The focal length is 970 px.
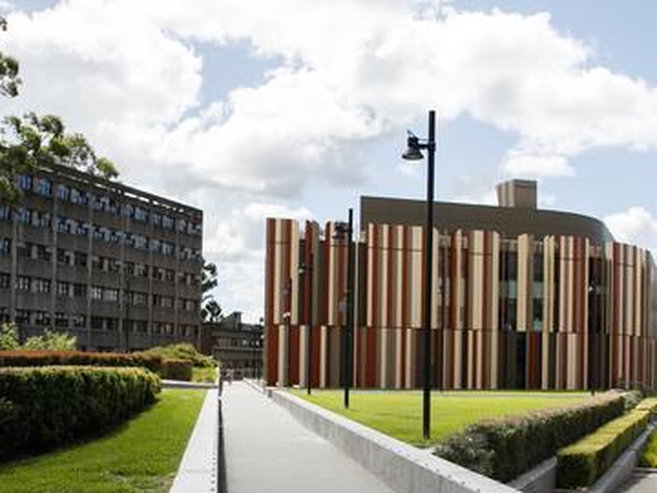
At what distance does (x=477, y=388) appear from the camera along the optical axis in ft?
212

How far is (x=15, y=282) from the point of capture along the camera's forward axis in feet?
235

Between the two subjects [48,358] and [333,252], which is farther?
[333,252]

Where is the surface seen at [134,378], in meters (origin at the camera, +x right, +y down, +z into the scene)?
(-4.31, 2.94, 21.31)

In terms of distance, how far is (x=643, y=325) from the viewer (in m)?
74.6

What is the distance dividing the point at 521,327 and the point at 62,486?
5887 centimetres

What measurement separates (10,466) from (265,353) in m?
46.7

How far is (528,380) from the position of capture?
66.2 m

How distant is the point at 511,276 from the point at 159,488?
5860 cm

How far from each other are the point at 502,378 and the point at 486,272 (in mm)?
7175

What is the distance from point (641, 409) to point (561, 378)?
2711 cm

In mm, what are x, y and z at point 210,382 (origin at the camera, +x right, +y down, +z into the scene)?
(-5861, 6781, 48111)

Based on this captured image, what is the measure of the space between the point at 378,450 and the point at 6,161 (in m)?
38.2

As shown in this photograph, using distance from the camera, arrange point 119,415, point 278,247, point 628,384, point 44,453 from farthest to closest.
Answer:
point 628,384 → point 278,247 → point 119,415 → point 44,453

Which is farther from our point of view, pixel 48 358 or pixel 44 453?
pixel 48 358

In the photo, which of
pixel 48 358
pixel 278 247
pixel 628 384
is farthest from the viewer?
pixel 628 384

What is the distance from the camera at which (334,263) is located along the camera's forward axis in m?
61.0

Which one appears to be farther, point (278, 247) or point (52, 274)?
point (52, 274)

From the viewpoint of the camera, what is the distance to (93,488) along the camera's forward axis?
32.4 feet

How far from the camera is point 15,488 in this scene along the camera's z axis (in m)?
9.62

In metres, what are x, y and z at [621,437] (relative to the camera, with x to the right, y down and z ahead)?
(7.72, 5.06, 26.47)

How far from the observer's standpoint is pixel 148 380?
25.1 m

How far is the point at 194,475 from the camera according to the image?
400 inches
